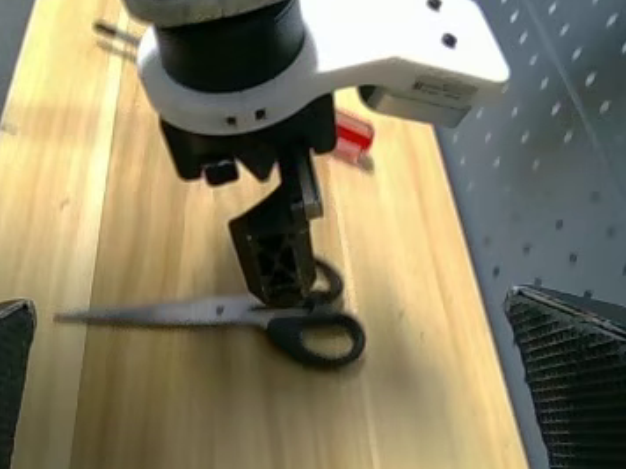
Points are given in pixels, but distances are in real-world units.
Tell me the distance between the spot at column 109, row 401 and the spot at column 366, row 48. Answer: About 15.8 cm.
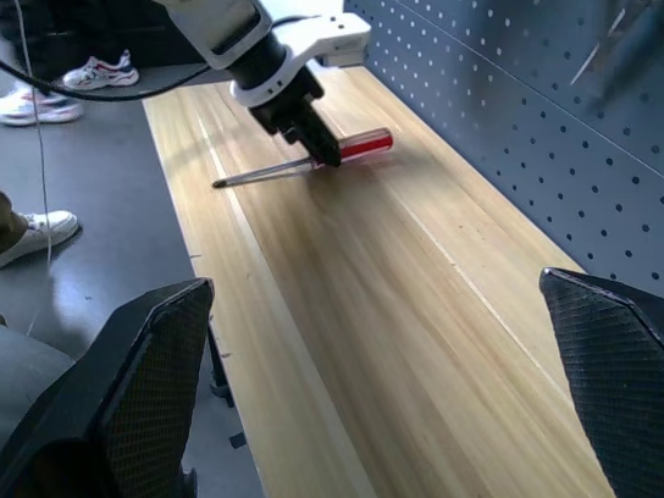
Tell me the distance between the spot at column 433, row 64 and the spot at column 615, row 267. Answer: About 27.6 cm.
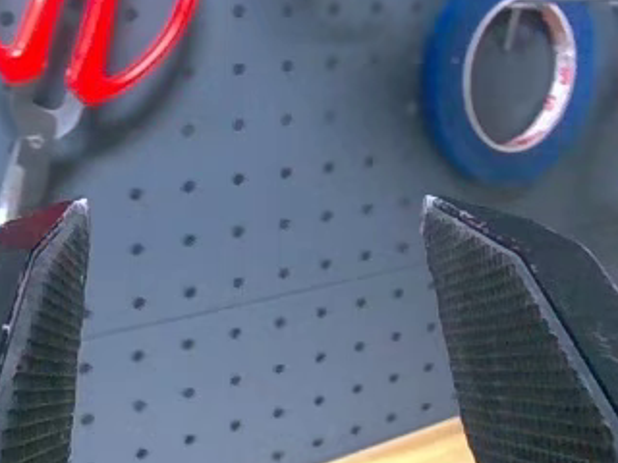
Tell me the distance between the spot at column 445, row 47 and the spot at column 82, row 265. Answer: About 29.3 cm.
